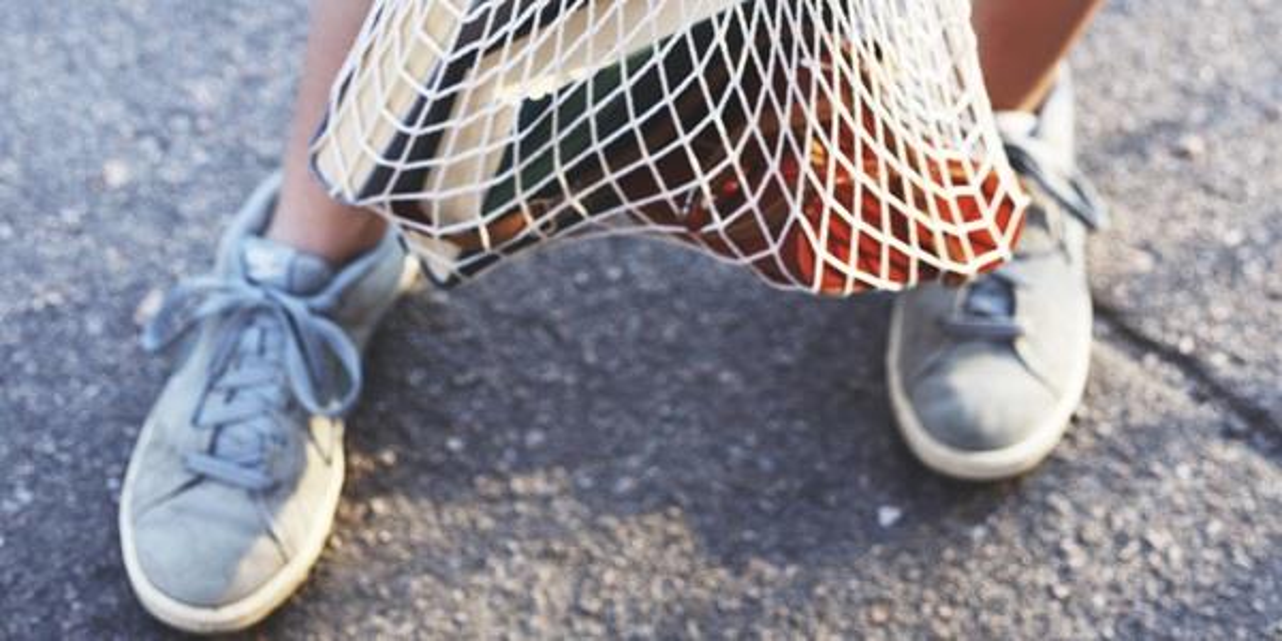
[request] What distance separates the gray sneaker at (248, 426) from the camera?
[reply] 4.5 feet
[request] Depth reading at the shoe tongue at (283, 268)?
[reply] 4.6 feet
[request] What distance is the white sneaker sole at (266, 590) from the camera at?
[reply] 4.3 feet
[request] Quick one: depth of point (798, 180)?
[reply] 4.0 feet
